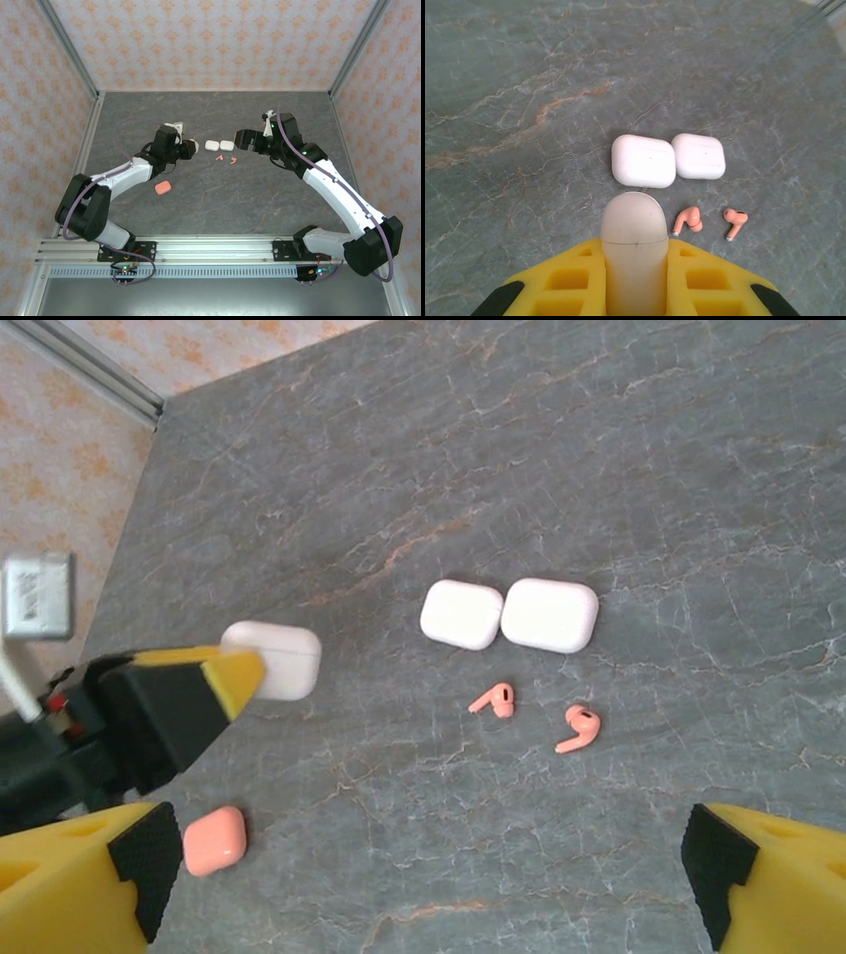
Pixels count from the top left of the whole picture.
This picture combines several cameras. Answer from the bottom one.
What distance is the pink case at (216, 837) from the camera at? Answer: around 16.0 in
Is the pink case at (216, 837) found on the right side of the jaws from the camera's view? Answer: no
